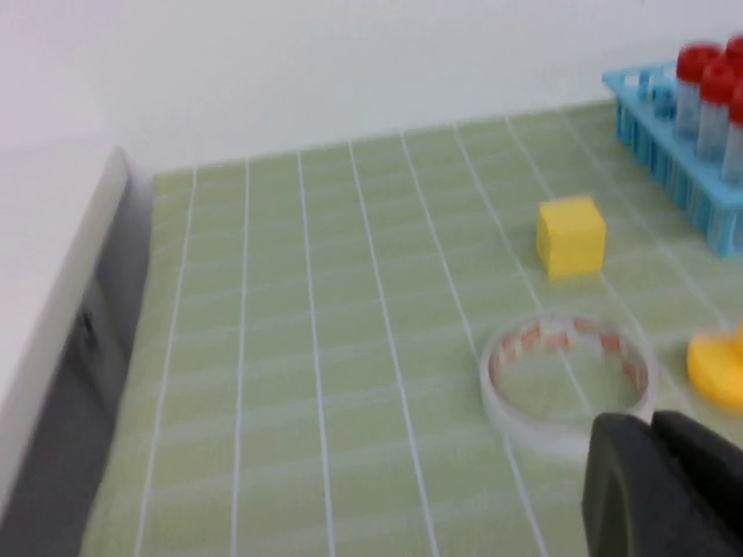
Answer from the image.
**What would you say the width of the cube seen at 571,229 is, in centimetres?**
4.9 centimetres

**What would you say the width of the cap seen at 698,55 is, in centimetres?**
3.0 centimetres

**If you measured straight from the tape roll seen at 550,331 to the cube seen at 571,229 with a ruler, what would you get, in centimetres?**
About 8.0 centimetres.

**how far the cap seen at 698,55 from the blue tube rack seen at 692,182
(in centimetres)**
Best guess: 9.0 centimetres.

